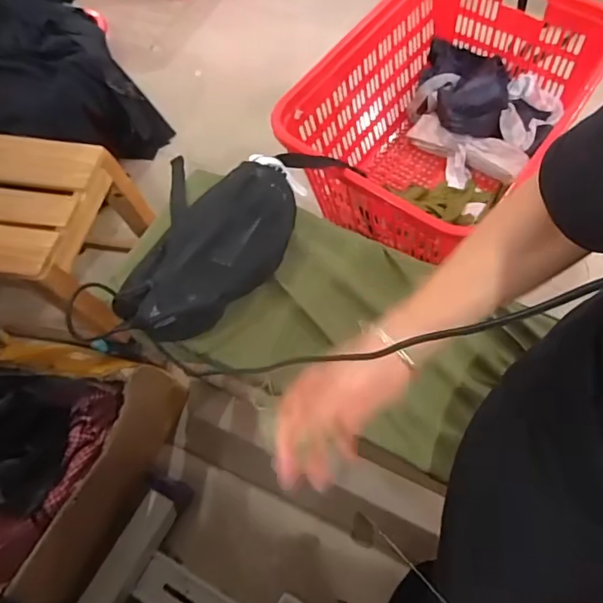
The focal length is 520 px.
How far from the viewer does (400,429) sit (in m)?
0.579

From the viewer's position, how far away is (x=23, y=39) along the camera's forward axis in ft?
3.660

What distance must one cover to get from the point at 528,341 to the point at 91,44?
3.540 feet

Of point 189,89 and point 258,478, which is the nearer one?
point 258,478

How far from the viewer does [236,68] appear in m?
1.474

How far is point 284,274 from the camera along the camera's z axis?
66.5 centimetres

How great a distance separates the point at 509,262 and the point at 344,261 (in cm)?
29.1

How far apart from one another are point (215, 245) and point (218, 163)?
763 mm

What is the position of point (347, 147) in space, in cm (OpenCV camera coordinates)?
(10.9, -35.9, 115.5)

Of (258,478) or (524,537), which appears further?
(258,478)

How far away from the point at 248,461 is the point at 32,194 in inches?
23.05

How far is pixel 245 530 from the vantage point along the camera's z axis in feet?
3.187

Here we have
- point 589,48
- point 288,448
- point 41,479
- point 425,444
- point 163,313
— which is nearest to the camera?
point 288,448

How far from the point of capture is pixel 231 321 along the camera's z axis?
2.198 feet

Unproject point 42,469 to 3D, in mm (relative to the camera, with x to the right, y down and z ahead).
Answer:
(-351, 227, 806)

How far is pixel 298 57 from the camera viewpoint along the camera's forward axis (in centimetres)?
149.8

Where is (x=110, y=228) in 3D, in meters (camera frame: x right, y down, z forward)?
(-0.385, -0.157, 1.116)

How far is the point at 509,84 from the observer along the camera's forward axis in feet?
3.717

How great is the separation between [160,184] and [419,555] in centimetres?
100.0

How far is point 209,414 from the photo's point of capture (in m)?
1.072

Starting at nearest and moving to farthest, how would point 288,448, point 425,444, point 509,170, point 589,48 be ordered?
point 288,448
point 425,444
point 589,48
point 509,170

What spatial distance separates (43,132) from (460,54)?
95.8cm

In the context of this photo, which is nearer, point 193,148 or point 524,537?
point 524,537
